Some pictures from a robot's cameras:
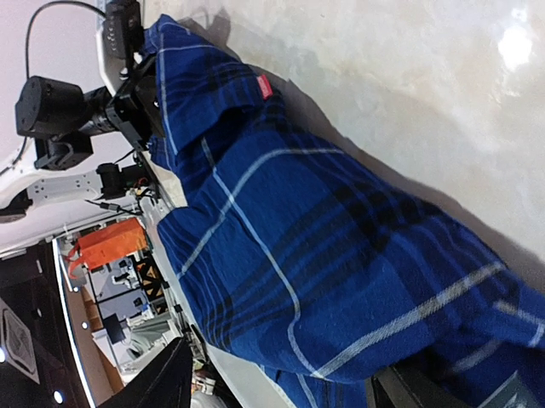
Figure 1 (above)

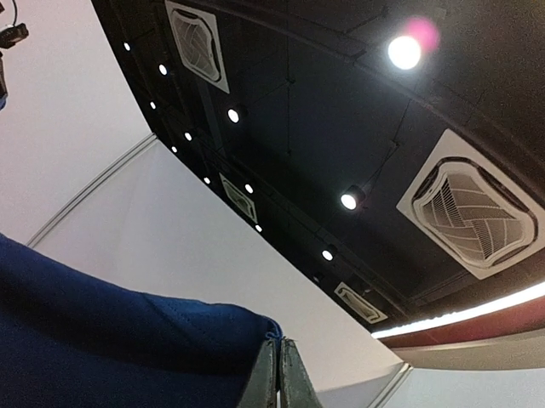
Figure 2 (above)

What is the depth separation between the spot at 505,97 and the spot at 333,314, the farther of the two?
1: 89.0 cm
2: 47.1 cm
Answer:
2
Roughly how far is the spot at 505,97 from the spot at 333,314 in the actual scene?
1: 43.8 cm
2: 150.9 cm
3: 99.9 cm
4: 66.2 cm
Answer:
4
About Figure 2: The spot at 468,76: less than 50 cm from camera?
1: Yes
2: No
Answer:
1
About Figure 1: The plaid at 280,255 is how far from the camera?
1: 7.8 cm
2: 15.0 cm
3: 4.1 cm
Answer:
2
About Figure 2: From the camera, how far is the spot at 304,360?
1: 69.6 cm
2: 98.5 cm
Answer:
1
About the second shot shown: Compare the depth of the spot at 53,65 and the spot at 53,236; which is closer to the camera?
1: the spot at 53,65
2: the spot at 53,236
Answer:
1
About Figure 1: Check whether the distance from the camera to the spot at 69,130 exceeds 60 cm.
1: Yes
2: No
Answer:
2
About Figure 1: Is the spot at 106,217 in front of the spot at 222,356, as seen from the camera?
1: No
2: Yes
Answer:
1
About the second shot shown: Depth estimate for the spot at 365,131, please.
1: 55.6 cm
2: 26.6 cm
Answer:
1
